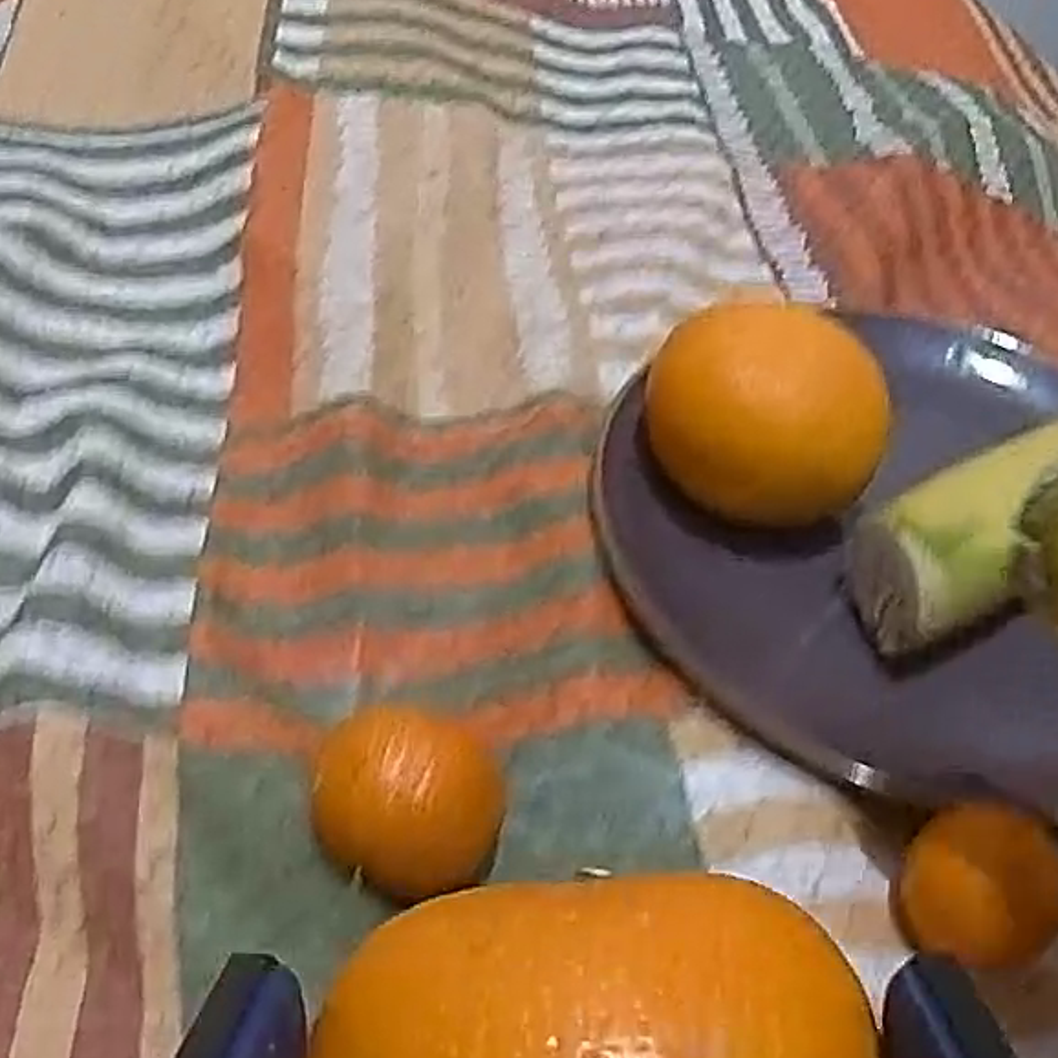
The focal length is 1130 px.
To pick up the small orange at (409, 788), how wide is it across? It measures about 38 mm.
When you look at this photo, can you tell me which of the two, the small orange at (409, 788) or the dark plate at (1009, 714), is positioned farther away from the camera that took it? Probably the dark plate.
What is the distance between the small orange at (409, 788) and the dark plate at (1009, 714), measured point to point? I get 150 mm.
